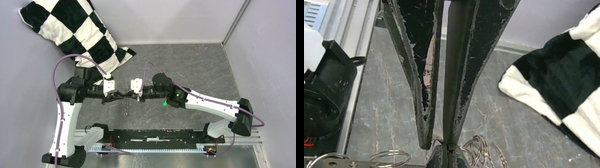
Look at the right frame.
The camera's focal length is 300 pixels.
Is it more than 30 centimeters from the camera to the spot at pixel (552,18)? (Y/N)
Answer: Y
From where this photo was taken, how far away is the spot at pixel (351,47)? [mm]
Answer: Approx. 553 millimeters
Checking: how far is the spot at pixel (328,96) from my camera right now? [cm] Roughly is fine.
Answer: Approx. 34 centimeters
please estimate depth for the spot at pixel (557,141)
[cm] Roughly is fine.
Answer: Approx. 54 centimeters
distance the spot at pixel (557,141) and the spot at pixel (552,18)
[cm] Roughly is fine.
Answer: Approx. 28 centimeters
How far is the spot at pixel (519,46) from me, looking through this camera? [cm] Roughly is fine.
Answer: Approx. 72 centimeters
